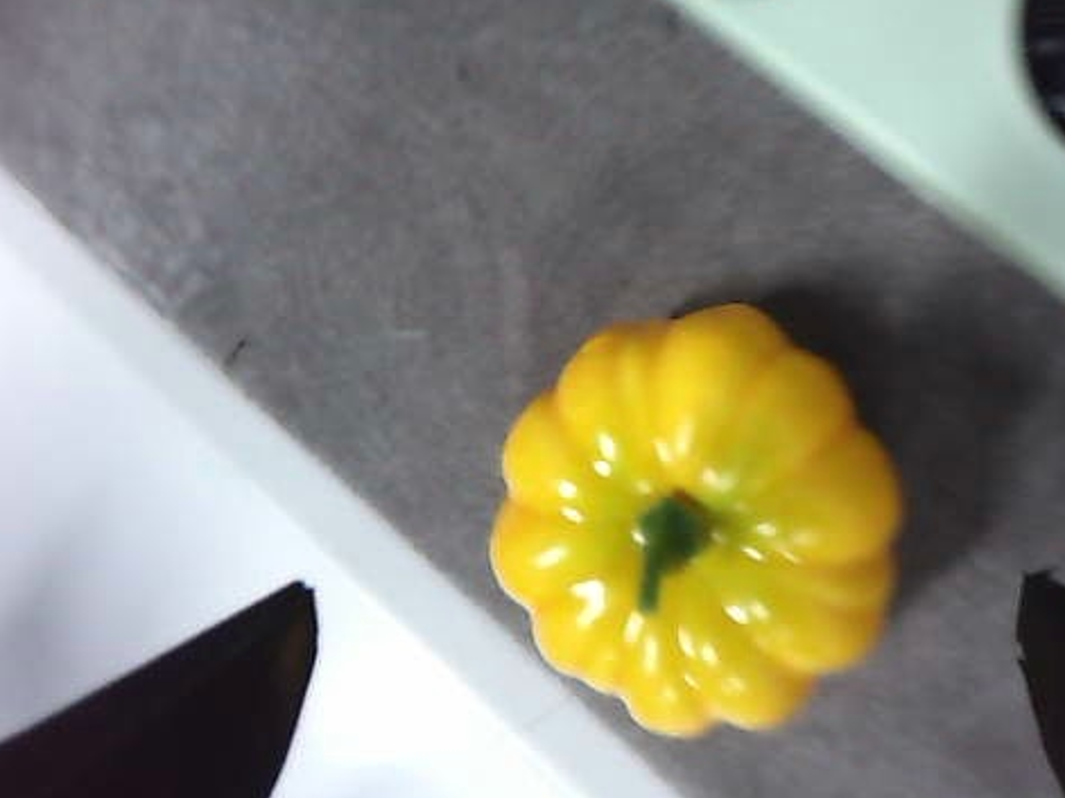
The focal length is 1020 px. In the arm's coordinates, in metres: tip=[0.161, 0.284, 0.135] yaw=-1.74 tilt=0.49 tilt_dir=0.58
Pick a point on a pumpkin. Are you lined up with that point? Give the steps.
Pumpkin: pixel (695, 516)
Going straight down, the gripper lands at: (789, 528)
Error right in the image: about -0.016 m
Error up in the image: about 0.001 m
Image right, in the arm's axes = (cos(yaw), sin(yaw)) = (cos(-1.74), sin(-1.74)) = (-0.168, -0.986)
Image up, in the arm's axes = (-sin(yaw), cos(yaw)) = (0.986, -0.168)
Move = error right * image right + error up * image up = -0.016 * (-0.168, -0.986) + 0.001 * (0.986, -0.168) = (0.004, 0.016) m
Goal = tip + move = (0.161, 0.284) + (0.004, 0.016) = (0.165, 0.300) m
Length of the move = sqrt(0.004^2 + 0.016^2) = 0.016 m
Lined up (within 0.02 m)? 0.016 < 0.02, so yes
